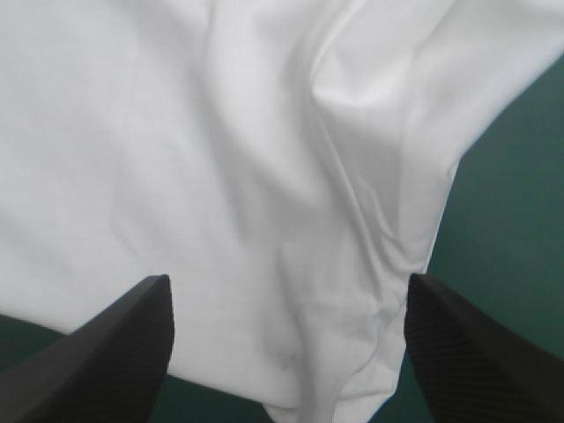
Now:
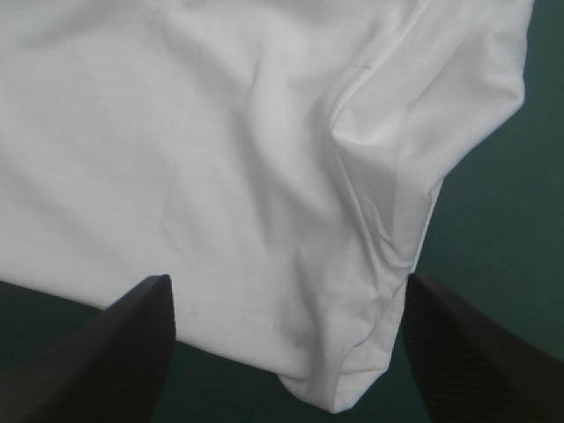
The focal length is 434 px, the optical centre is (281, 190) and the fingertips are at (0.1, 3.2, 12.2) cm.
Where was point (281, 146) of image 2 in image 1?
[251, 114]
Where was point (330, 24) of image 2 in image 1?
out of view
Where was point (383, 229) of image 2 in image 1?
[385, 222]
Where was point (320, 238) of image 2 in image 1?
[306, 233]
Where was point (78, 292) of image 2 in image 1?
[20, 308]
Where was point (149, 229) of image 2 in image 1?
[96, 227]
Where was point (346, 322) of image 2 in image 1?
[342, 344]
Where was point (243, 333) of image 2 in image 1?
[218, 353]
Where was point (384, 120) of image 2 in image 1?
[383, 69]
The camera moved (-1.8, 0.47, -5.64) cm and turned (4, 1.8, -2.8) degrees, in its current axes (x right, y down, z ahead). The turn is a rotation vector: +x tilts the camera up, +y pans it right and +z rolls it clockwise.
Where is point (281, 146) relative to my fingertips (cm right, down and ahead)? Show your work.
Same point in image 1: (251, 114)
Lens distortion: small
Corrected for the turn = (251, 114) rotated by (-4, -1.8, 2.8) degrees = (241, 143)
Parallax in x = 241 - 281 = -40 px
Pixels from centre = 241 - 281 = -40 px
Depth = (focal length * move right - pixels from centre * move ahead) / parallax = (434 * (-1.8) - (-40) * (-5.64)) / (-40) = (-781.2 - 225.6) / (-40) = -1006.8 / (-40) = 25.2 cm
Right of the camera = (x - centre x) * depth / focal length = (281 - 281) * 25.2 / 434 = 0.0 cm
Down from the camera = (y - centre y) * depth / focal length = (146 - 190) * 25.2 / 434 = -2.6 cm
Offset = (right, down, depth) - fingertips = (0.0, -2.6, 25.2) - (0.1, 3.2, 12.2) = (-0.1, -5.8, 13.0) cm
Between the fingers? no
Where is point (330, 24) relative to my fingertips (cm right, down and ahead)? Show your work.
Same point in image 1: out of view, so can't triangulate
Estimated depth ≈ 24.1 cm
Right of the camera = (x - centre x) * depth / focal length = (330 - 281) * 24.1 / 434 = 2.7 cm
Down from the camera = (y - centre y) * depth / focal length = (24 - 190) * 24.1 / 434 = -9.2 cm
Offset = (right, down, depth) - fingertips = (2.7, -9.2, 24.1) - (0.1, 3.2, 12.2) = (2.6, -12.4, 11.9) cm
Between the fingers? no
